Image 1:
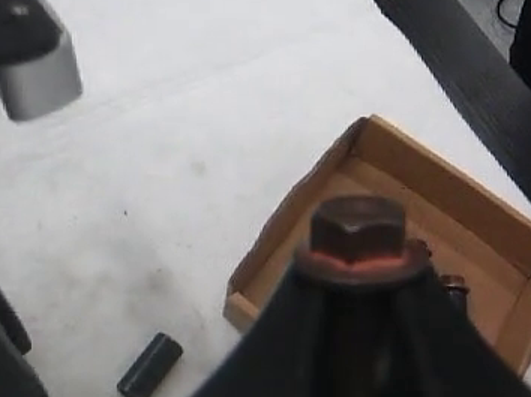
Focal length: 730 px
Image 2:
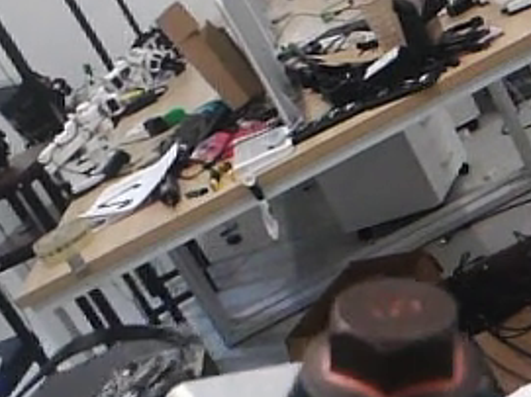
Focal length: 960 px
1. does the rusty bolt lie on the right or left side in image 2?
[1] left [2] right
[2] right
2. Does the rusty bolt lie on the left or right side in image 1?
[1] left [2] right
[2] right
